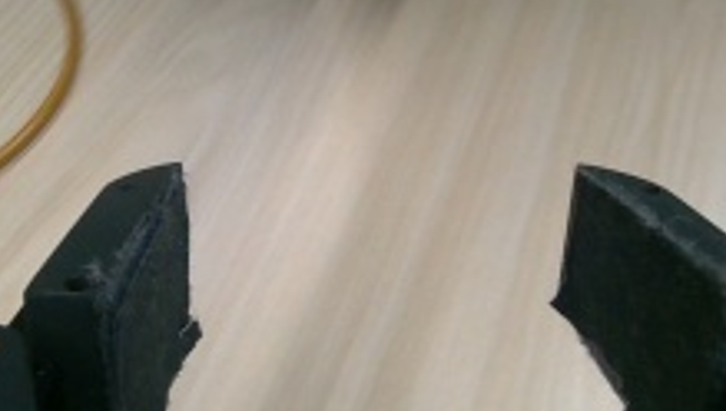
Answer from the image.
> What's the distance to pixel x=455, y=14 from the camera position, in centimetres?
31.7
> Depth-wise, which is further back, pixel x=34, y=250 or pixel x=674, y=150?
pixel x=674, y=150
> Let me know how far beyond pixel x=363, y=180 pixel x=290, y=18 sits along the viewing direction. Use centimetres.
4.4
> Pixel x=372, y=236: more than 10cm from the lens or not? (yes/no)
Yes
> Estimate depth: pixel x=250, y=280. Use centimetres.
24.3
